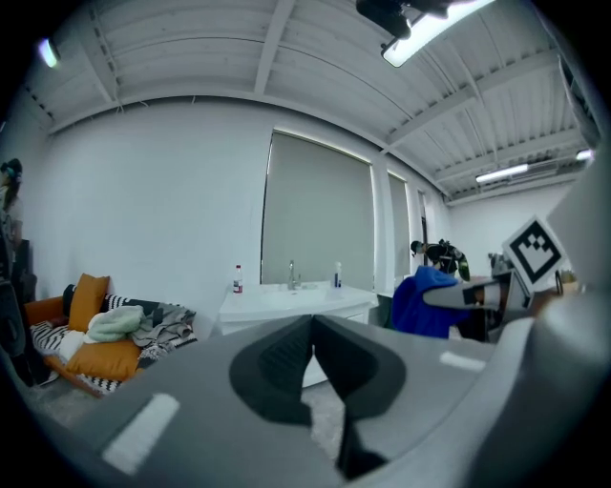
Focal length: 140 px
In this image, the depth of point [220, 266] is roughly 39.9 inches.
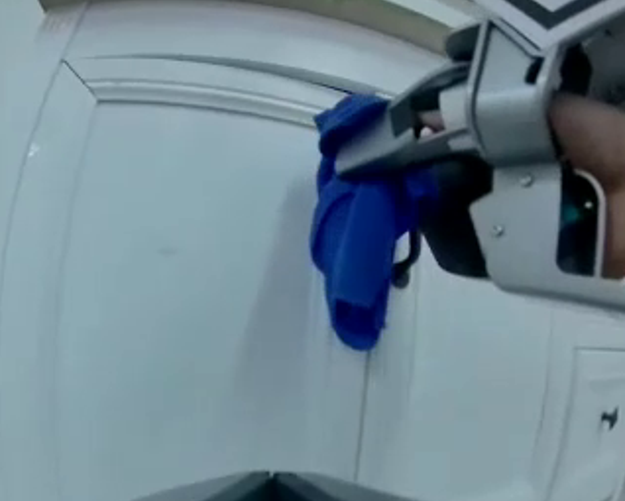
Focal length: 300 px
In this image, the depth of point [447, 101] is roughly 5.1 inches.
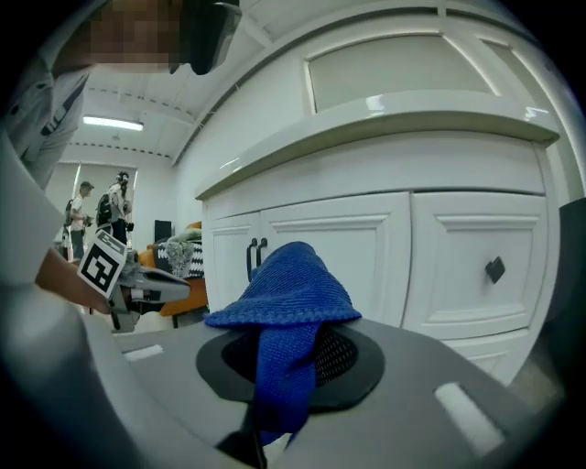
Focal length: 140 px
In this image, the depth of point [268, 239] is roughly 11.7 inches.
